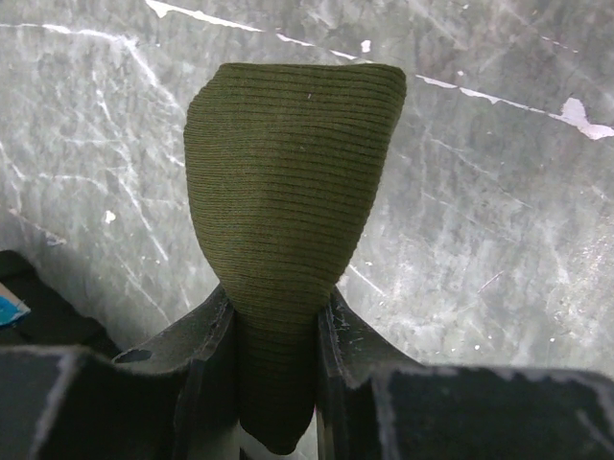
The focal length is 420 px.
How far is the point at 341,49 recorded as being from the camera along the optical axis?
0.882 feet

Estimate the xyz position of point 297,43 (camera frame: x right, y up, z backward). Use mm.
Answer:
(-6, 125, -278)

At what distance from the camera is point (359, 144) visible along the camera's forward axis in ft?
0.323

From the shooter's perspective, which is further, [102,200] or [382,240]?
[102,200]

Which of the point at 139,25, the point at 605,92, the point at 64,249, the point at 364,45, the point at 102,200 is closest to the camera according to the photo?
the point at 605,92

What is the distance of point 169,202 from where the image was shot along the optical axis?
34.1cm

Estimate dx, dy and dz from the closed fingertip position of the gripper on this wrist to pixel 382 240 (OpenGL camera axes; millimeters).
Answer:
(59, 12, -135)

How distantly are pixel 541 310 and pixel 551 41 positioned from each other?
0.514 ft

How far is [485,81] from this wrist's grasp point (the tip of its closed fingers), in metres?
0.180

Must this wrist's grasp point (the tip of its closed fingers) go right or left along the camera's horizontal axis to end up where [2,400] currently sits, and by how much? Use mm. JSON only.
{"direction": "left", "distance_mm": 16}

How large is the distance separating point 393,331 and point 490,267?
0.259ft

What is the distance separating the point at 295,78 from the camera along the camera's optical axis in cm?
9.7

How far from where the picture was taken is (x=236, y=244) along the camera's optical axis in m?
0.101

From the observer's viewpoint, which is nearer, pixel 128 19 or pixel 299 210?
pixel 299 210

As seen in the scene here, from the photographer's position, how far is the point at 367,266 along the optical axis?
291 millimetres

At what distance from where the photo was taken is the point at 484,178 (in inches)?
9.97

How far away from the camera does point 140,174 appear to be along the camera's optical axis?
34.6 cm

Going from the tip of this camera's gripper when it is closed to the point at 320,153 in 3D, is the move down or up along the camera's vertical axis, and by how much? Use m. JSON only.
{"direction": "up", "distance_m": 0.036}

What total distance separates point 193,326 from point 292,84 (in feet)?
0.196

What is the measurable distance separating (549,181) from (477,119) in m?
0.055

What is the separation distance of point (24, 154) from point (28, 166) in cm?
1.1

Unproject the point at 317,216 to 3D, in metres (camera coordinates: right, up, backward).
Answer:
(0.002, 0.003, -0.099)

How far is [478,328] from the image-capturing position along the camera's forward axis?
10.71 inches

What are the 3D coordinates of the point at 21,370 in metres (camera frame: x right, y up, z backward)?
(-0.023, -0.011, -0.033)

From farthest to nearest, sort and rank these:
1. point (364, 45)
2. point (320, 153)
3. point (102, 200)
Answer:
point (102, 200) > point (364, 45) > point (320, 153)

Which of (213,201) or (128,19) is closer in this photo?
(213,201)

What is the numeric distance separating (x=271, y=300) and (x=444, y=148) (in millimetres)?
196
